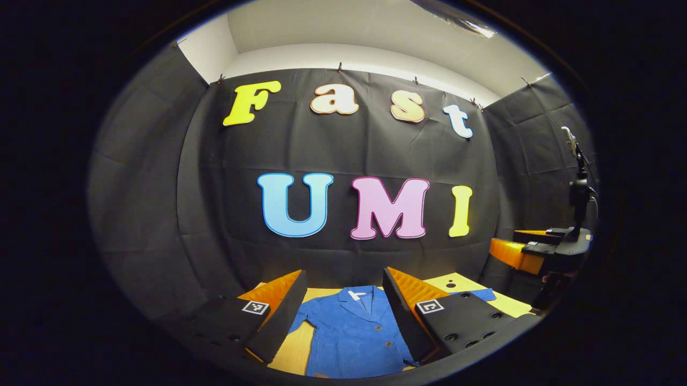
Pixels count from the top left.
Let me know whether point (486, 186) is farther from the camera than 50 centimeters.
yep
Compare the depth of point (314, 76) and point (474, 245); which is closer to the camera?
point (314, 76)
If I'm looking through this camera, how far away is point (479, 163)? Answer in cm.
74.3
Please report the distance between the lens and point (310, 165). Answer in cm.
70.6
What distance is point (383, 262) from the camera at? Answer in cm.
75.1
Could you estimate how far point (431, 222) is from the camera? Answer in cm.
74.3
